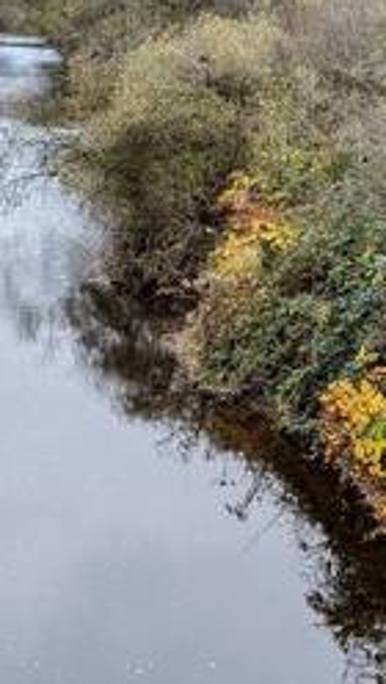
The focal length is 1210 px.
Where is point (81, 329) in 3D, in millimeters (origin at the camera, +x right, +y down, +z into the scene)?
(-2332, -244, 25289)

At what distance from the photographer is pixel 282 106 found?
25.6 meters

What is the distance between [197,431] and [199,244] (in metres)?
7.65

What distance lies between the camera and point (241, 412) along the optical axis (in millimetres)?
20947

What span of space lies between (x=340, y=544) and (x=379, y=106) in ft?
31.2

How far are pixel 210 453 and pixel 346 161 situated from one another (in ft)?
21.9

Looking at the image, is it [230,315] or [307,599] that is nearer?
[307,599]

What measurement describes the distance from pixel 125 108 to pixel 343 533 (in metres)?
12.8

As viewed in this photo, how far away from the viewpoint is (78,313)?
26232 millimetres

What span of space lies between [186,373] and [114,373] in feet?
4.65

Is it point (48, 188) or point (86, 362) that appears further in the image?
point (48, 188)

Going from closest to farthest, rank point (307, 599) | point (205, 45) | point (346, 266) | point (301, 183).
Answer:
1. point (307, 599)
2. point (346, 266)
3. point (301, 183)
4. point (205, 45)

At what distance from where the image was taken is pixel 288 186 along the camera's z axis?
23556mm

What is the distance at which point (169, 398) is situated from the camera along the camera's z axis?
21.8 m

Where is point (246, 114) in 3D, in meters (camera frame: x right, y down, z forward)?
(1.17, -4.96, 27.29)

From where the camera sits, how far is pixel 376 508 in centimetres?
1650

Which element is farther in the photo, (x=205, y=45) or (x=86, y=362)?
(x=205, y=45)

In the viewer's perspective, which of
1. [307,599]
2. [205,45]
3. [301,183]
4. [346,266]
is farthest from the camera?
[205,45]

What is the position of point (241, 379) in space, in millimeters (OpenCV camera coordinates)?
(846, 668, 21350)

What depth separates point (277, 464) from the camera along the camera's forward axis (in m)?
19.0

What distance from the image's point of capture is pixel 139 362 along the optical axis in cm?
2359

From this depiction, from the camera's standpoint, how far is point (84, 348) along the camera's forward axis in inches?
953

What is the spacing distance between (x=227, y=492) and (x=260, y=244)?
5.92 metres
